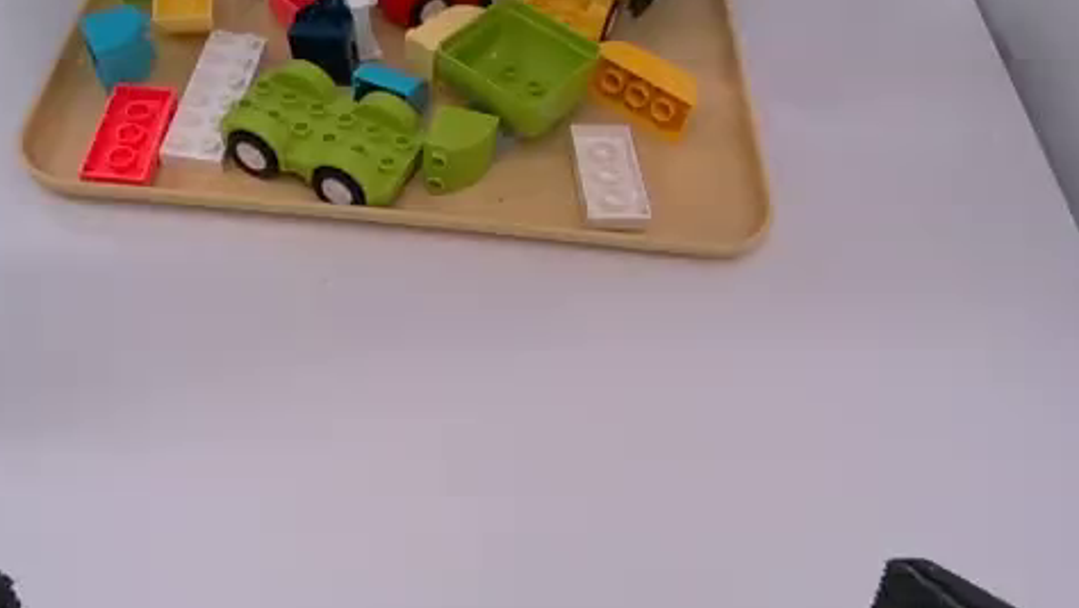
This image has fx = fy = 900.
(1) In standard image coordinates, is the x value of the tan tray at pixel column 706, row 181 less than half the image width?
[A] no [B] yes
Solution: A
(2) Turning the image 90 degrees counterclockwise, in which half would the green car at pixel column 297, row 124 land, bottom or top?
[A] top [B] bottom
Solution: B
